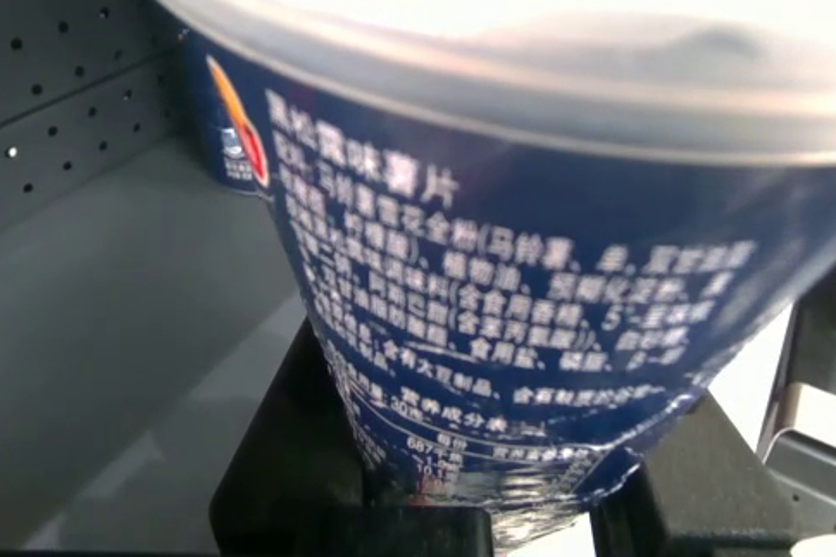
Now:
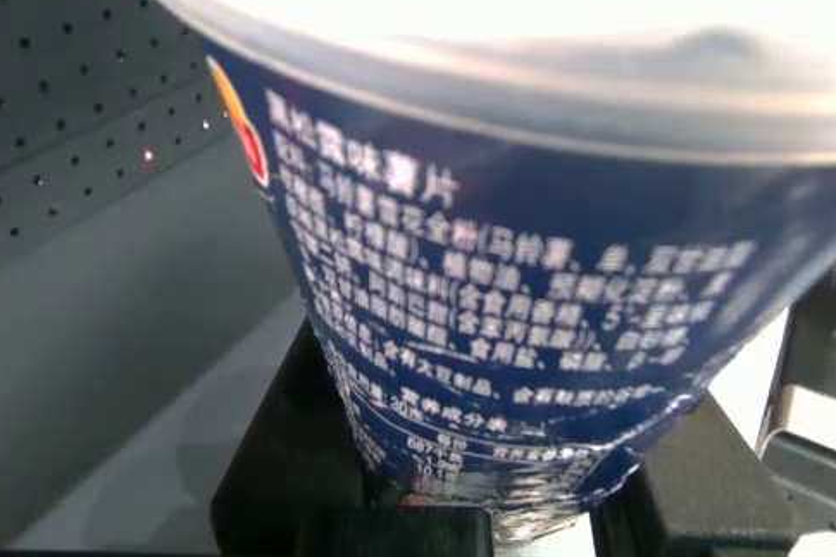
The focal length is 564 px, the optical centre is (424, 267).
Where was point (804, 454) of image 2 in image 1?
[810, 453]
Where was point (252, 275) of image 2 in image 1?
[252, 263]
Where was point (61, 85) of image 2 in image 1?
[36, 45]
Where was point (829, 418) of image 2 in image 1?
[835, 416]
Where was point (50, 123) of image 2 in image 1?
[24, 87]
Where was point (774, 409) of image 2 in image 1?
[780, 408]
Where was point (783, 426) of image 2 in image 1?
[790, 425]
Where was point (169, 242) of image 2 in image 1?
[159, 224]
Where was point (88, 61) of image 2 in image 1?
[68, 18]
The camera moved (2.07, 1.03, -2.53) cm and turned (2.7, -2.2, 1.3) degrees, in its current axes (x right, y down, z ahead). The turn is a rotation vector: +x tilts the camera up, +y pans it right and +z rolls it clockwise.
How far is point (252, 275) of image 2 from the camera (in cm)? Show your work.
In image 1: (252, 263)
Lens distortion: small
Without the rotation = (252, 263) rotated by (-2.7, 2.2, -1.3) degrees = (276, 293)
Shift in x = 276 - 252 = 24 px
Pixels from centre = 276 - 424 = -148 px
Depth = (focal length * move right - pixels from centre * move ahead) / shift = (564 * 2.07 - (-148) * (-2.53)) / 24 = (1167.48 - 374.44) / 24 = 793.04 / 24 = 33.0 cm
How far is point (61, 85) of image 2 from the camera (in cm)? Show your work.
In image 1: (36, 45)
Lens distortion: small
Without the rotation = (36, 45) rotated by (-2.7, 2.2, -1.3) degrees = (69, 88)
Shift in x = 69 - 61 = 8 px, too small to triangulate
Depth: about 32.2 cm
